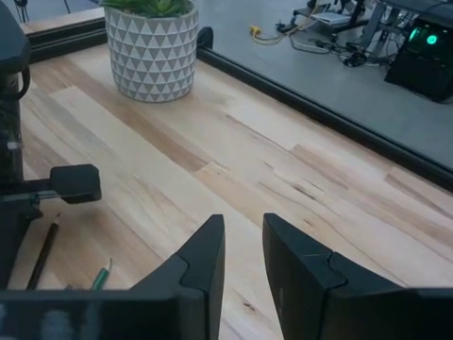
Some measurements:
How far in the gripper's pointing direction does the potted plant seen at 151,25 lie beyond the fingertips (inches)? A rough figure will do.
13

Wrist camera view: which way, up or down, to aim the gripper at the dark stick seen at 38,269?
down

Gripper needs to face the potted plant seen at 151,25. What's the shift across and up/down (inches)? A rough figure will do. Count left and up as positive.
[4, 4]

The dark stick seen at 38,269: still ahead of the fingertips after they advance 3 in in the direction they face? Reply YES or NO.
YES

Which way is the dark stick seen at 38,269, left or right of the gripper jaws?
left

